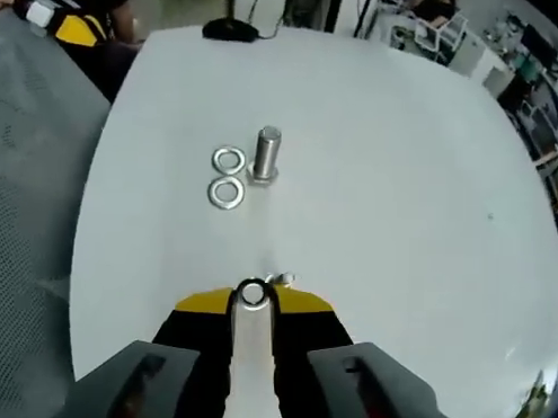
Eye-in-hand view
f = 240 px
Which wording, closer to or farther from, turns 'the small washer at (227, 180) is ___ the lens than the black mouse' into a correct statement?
closer to
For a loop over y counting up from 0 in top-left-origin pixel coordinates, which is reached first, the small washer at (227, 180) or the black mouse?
the black mouse
